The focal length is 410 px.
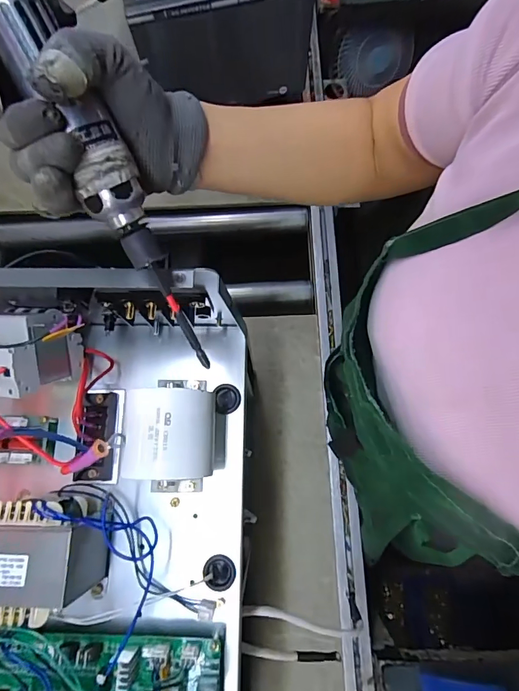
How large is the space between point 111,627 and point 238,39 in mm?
749

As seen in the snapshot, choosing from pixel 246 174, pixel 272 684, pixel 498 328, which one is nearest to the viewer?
pixel 498 328

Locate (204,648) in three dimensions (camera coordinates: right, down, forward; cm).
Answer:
(-4.6, 24.9, 34.4)

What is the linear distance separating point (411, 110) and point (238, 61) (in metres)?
0.49

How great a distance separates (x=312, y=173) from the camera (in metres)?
0.34

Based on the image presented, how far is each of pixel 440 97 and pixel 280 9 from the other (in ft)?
1.54

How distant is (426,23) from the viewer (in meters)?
0.87

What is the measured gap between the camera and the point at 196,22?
559 millimetres

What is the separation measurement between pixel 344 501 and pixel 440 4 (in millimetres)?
994

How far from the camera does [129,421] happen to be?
337 mm

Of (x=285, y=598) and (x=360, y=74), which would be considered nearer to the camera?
(x=285, y=598)

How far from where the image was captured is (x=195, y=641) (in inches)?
13.64

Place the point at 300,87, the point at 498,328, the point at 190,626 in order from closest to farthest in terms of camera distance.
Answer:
1. the point at 498,328
2. the point at 190,626
3. the point at 300,87

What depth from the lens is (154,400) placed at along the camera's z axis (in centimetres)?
33.2

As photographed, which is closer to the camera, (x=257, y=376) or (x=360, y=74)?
(x=257, y=376)

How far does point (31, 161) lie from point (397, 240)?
22.0 cm

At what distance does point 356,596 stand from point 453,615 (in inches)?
18.50

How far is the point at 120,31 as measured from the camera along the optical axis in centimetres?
70.2

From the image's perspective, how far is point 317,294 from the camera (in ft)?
2.30

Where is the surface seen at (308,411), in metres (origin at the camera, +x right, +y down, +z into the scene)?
(0.079, 0.102, 0.661)

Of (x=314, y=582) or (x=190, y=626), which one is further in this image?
(x=314, y=582)

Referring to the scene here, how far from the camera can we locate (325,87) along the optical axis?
2.738ft

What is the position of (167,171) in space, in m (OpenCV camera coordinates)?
(-0.062, -0.119, 0.274)
